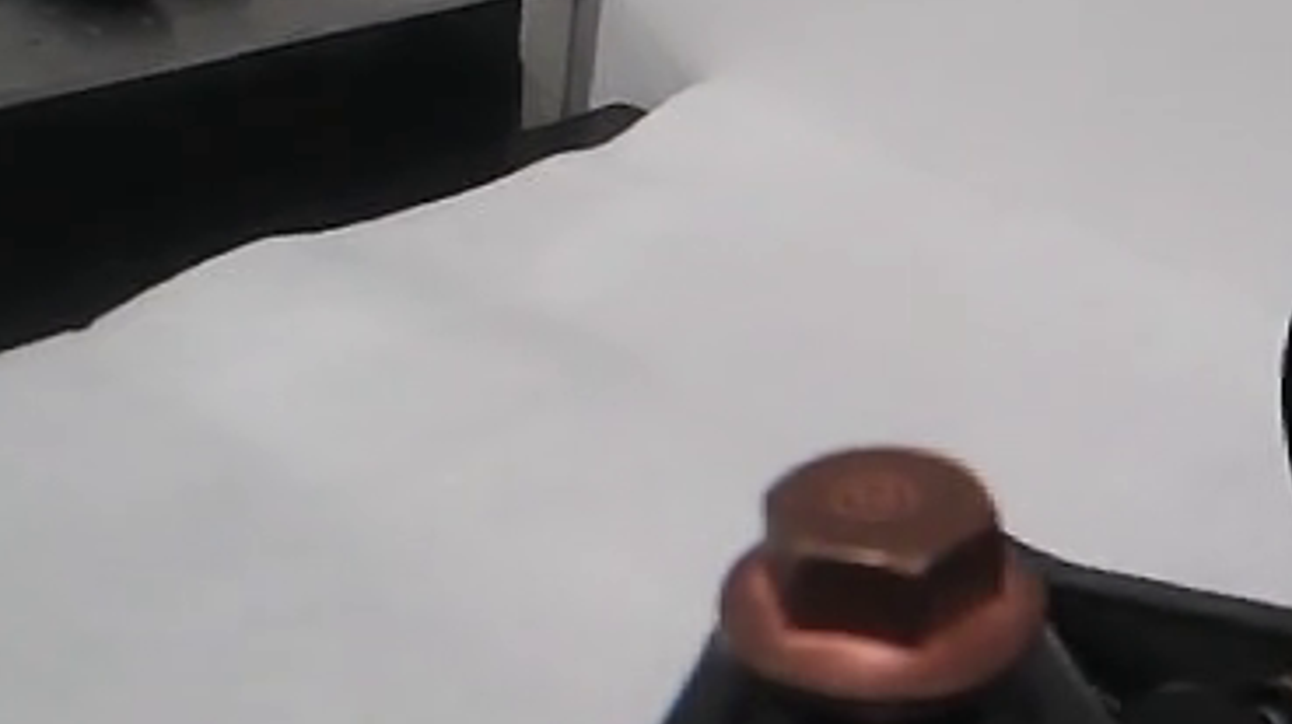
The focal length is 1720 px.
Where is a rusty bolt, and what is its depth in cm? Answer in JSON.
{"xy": [880, 585], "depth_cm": 9.3}
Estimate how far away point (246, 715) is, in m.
0.436
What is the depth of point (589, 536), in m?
0.530
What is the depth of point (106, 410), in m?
0.546
